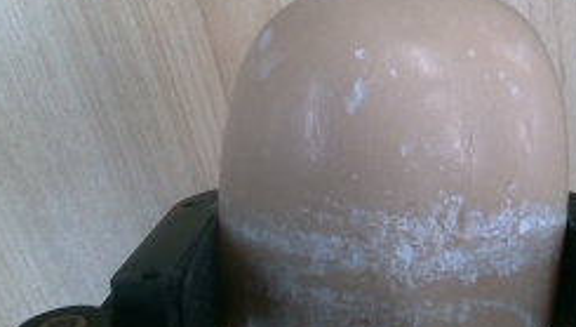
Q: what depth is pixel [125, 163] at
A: About 14.6 cm.
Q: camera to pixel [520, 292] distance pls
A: About 6.4 cm.
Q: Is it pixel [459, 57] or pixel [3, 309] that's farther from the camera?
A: Pixel [3, 309].
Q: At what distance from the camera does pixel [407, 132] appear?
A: About 6.0 cm.
